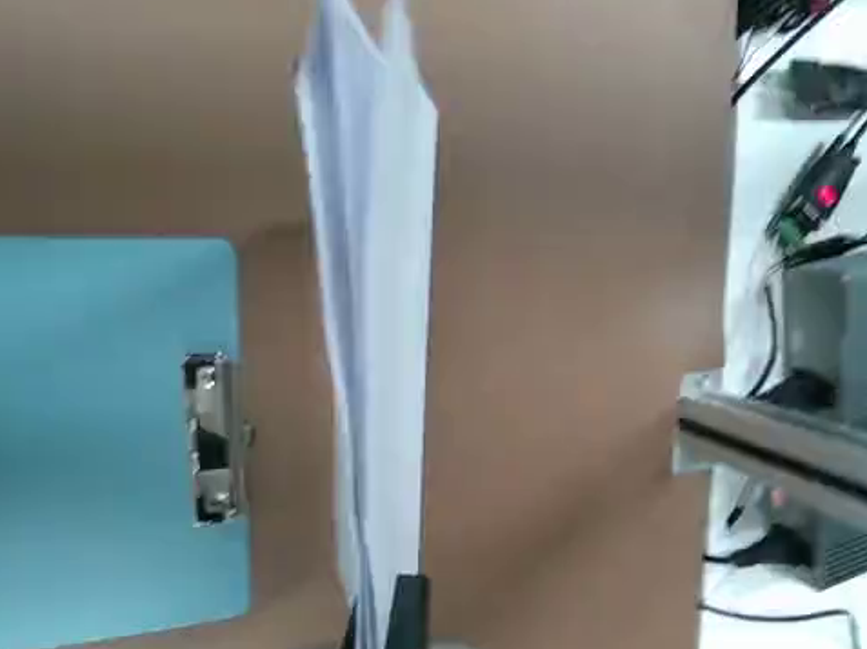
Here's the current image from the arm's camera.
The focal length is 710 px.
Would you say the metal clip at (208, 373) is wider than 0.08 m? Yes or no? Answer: No
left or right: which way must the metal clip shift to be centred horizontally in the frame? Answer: right
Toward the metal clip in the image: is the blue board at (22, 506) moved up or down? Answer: up
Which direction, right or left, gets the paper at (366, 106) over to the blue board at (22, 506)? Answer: left
